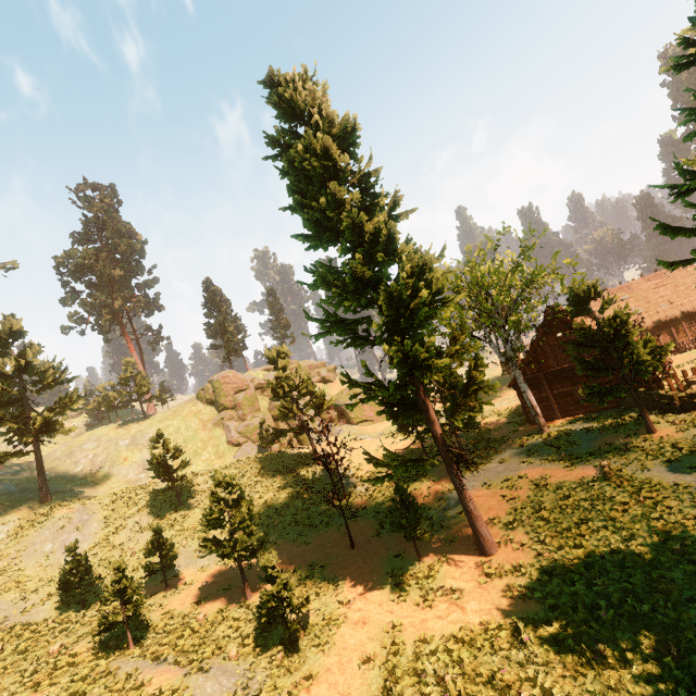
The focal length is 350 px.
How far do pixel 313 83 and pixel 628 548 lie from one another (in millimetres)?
23929

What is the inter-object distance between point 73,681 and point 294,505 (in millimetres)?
14197

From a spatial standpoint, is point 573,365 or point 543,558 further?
point 573,365

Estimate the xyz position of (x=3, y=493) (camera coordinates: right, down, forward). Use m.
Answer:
(-31.87, 13.44, 32.22)

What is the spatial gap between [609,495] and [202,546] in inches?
738

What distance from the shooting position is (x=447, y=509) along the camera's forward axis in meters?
19.7

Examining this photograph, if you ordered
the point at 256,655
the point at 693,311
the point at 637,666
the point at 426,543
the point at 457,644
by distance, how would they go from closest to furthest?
the point at 637,666
the point at 457,644
the point at 256,655
the point at 426,543
the point at 693,311

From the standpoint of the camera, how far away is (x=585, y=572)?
12.2 metres

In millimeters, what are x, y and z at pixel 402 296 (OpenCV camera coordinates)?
(2179, -2049, 13805)

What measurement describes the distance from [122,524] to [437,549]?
918 inches

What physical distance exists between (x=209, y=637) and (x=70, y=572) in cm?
1029

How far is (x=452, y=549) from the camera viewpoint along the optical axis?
16.6 meters

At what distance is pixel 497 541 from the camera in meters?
15.6

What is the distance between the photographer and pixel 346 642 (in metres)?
13.1

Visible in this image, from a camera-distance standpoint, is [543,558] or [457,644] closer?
[457,644]

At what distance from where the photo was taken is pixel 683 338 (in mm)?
34719

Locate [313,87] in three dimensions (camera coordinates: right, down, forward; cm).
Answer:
(-161, -1226, 1638)

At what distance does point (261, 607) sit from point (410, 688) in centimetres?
607

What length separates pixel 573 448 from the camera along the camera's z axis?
2003 centimetres

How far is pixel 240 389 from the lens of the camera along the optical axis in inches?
1703

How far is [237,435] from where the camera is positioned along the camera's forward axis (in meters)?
39.9

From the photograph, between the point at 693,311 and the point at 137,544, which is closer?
the point at 137,544

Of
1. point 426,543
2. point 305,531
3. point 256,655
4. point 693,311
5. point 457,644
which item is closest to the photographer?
point 457,644
